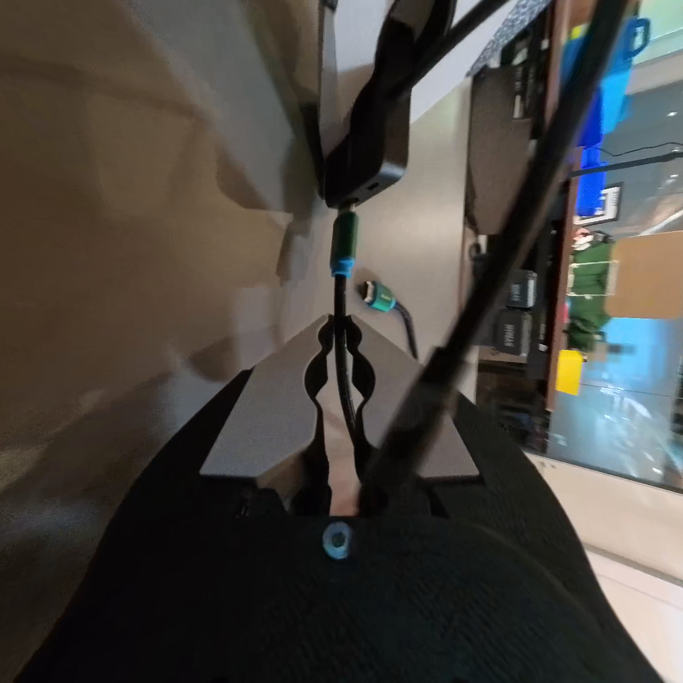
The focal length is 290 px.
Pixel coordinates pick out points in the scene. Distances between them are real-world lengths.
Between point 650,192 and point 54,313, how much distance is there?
4.18 meters

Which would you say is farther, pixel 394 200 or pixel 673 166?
pixel 673 166

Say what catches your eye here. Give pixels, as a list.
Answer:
- braided cable (342,351)

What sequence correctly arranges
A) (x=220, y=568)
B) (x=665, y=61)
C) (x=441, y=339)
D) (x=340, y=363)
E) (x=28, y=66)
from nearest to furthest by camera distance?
(x=220, y=568) → (x=28, y=66) → (x=340, y=363) → (x=441, y=339) → (x=665, y=61)

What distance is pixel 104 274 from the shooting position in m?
0.09

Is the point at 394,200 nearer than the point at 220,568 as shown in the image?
No

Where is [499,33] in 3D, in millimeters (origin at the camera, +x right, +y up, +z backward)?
(61, 120, -111)

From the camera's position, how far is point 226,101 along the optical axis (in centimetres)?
11.6

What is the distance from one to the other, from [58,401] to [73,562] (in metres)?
0.05

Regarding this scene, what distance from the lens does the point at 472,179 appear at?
18.36 inches

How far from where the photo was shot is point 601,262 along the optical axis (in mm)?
1291

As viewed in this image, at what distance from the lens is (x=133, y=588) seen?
0.147 ft

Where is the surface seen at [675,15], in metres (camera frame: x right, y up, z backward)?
(3.054, 2.985, -2.621)

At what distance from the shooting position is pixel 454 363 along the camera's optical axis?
0.06 m

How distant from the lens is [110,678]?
1.46 inches

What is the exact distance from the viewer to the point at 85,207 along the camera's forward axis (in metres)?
0.09

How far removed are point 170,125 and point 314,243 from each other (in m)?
0.08

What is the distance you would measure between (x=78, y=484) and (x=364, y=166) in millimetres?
159
